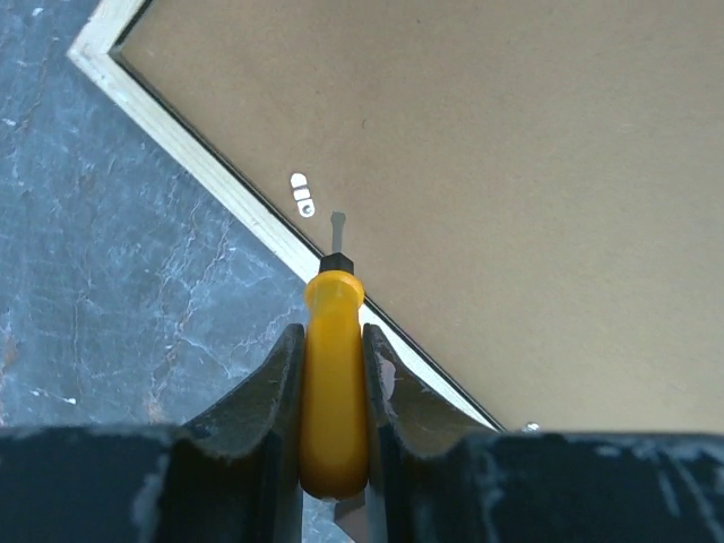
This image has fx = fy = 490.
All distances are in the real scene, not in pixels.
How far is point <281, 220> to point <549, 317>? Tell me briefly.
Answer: distance from point <281, 220> to point <549, 317> is roughly 15.6 centimetres
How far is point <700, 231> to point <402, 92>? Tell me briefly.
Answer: distance from point <700, 231> to point <402, 92> is roughly 16.8 centimetres
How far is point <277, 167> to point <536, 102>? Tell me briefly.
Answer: distance from point <277, 167> to point <536, 102> is roughly 13.1 centimetres
